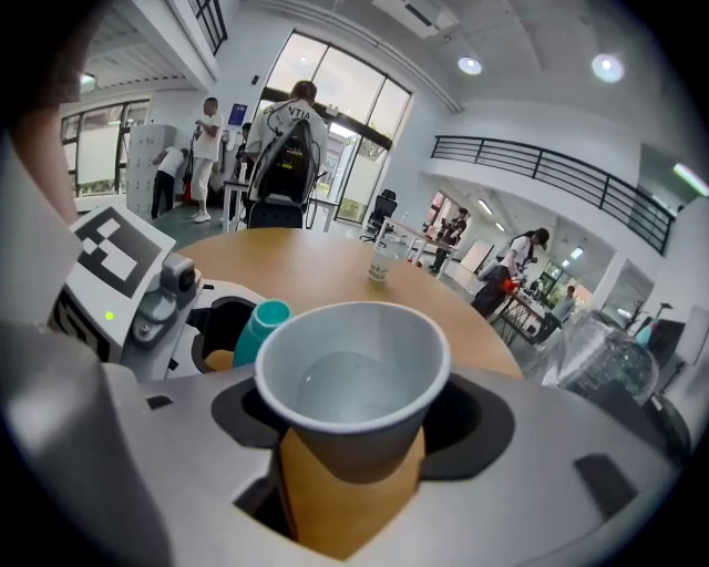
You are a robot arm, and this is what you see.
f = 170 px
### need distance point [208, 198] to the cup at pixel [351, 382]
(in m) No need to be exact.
approx. 4.6 meters

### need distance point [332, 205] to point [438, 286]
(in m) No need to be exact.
approx. 1.6 meters

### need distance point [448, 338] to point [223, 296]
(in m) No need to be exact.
approx. 0.4 meters

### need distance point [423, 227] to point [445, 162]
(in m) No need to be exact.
approx. 2.2 meters

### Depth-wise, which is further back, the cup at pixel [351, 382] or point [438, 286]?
point [438, 286]

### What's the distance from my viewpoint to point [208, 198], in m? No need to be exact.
approx. 2.8 meters

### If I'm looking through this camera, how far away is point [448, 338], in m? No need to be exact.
approx. 0.4 meters

